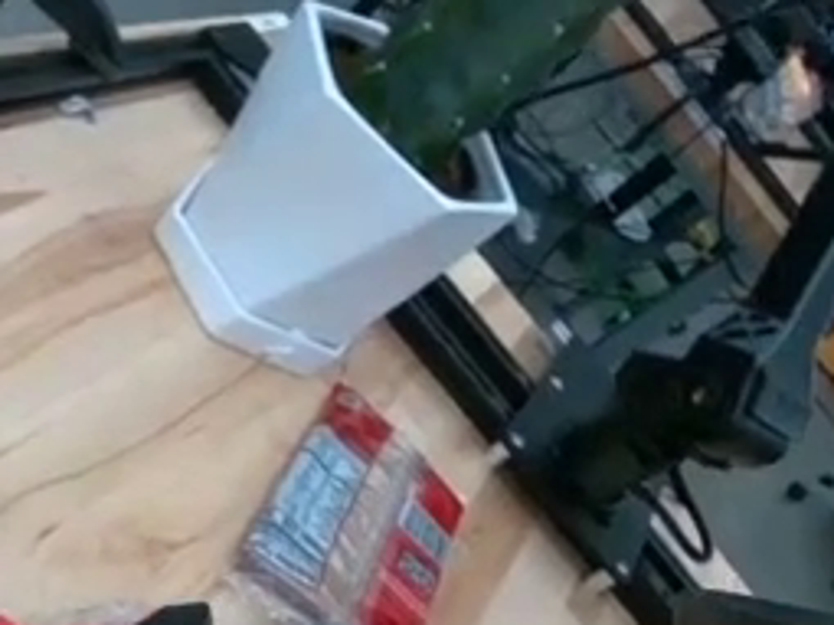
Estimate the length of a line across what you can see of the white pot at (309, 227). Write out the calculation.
True span ~ 12.5 cm
Opposite edges: (239, 118), (407, 296)
Apparent span = sqrt((407 - 239)**2 + (296 - 118)**2) = 245 px
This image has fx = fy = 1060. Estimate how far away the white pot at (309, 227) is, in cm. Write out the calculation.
Distance = focal length * true span / apparent span = 1060 * 12.5 / 245 = 54.1 cm
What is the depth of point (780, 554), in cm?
318.6
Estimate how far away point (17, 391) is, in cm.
45.2
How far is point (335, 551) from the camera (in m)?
0.510
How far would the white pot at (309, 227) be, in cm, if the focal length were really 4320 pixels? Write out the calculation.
Distance = focal length * true span / apparent span = 4320 * 12.5 / 245 = 220.4 cm
